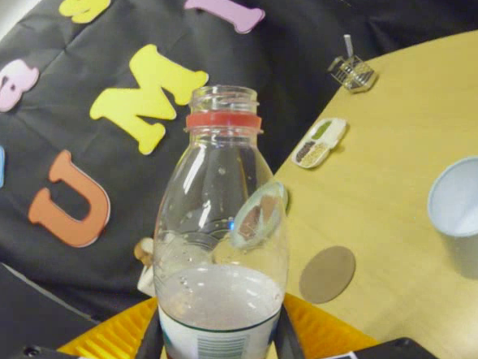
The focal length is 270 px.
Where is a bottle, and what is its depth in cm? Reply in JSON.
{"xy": [220, 231], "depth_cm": 9.7}
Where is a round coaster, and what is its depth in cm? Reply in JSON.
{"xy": [328, 270], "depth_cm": 35.0}
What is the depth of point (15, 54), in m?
0.752
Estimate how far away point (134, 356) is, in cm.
8.1
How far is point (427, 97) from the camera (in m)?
0.365
